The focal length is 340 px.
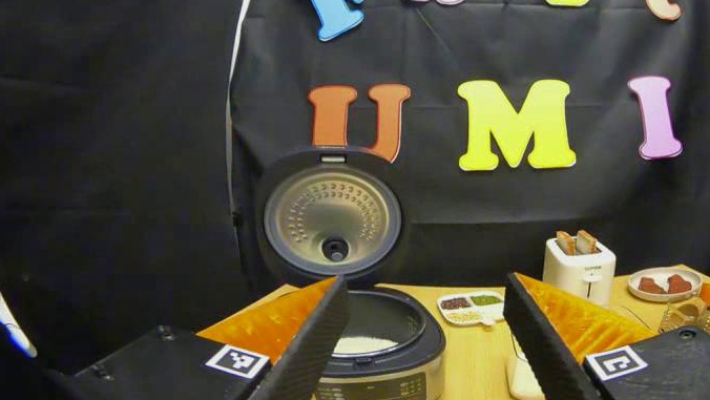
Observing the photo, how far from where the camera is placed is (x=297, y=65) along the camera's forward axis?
964 mm

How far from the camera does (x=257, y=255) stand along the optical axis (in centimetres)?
106.1

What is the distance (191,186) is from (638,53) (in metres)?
1.433

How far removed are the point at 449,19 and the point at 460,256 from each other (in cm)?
78.6

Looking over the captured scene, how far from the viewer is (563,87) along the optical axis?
29.60 inches

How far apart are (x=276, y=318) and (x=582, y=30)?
1090mm

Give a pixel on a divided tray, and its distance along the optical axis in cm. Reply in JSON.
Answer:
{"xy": [472, 306], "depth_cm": 68.4}

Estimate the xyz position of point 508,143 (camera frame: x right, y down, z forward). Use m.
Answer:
(0.409, -0.165, 0.815)

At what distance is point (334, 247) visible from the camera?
19.84 inches

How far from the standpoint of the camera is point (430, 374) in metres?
0.320

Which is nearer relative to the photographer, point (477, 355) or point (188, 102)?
point (477, 355)

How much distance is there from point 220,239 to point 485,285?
801 millimetres

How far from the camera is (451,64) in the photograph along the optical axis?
838 mm

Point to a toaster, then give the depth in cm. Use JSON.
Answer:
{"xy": [578, 267], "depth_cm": 49.6}

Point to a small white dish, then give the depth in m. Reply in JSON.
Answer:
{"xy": [524, 381], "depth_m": 0.361}

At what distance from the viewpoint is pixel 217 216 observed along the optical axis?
99.7cm

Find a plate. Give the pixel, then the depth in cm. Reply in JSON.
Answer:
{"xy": [664, 283], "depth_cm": 51.6}

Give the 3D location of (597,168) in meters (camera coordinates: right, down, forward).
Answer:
(0.656, -0.071, 0.744)

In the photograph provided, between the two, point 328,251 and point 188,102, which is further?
point 188,102

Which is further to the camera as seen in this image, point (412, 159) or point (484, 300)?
point (412, 159)

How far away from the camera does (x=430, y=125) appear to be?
34.29 inches
